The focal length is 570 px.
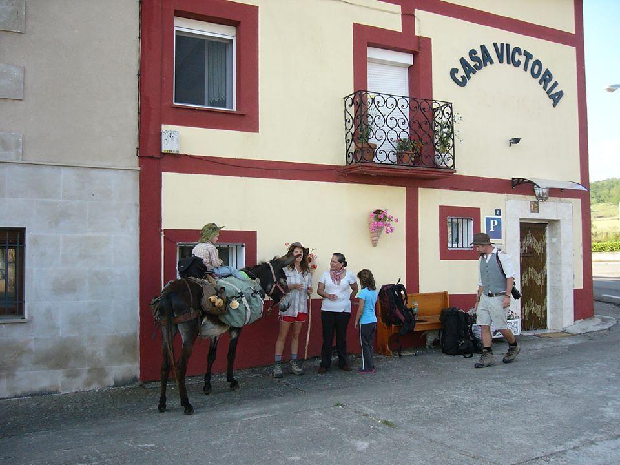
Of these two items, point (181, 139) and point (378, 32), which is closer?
point (181, 139)

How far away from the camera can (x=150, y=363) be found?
7773 millimetres

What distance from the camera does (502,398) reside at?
6750mm

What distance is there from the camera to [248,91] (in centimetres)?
874

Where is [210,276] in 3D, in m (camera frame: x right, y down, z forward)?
(-1.21, 0.54, 6.87)

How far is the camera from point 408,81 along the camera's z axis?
35.0 feet

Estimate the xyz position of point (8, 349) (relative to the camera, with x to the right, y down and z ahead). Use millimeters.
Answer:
(-3754, 1461, 7059)

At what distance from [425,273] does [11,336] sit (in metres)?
6.67

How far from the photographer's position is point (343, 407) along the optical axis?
6.37 metres

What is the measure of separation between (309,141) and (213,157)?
5.53 ft

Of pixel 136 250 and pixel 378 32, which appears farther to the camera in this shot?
pixel 378 32

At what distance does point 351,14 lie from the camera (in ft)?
32.0

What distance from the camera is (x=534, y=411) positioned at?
20.5 ft

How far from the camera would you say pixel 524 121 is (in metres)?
11.7

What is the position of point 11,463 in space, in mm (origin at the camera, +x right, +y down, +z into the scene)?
(-2571, 1987, 4875)

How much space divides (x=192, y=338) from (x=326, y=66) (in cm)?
524

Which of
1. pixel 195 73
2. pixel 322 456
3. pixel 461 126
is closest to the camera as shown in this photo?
pixel 322 456

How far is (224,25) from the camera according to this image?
884 centimetres

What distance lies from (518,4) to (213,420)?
1036cm

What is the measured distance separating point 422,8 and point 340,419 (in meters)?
7.85

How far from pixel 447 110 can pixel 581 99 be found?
12.9ft

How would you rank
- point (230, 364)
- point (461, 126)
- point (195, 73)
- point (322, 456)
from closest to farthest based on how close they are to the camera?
point (322, 456), point (230, 364), point (195, 73), point (461, 126)

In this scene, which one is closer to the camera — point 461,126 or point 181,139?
point 181,139
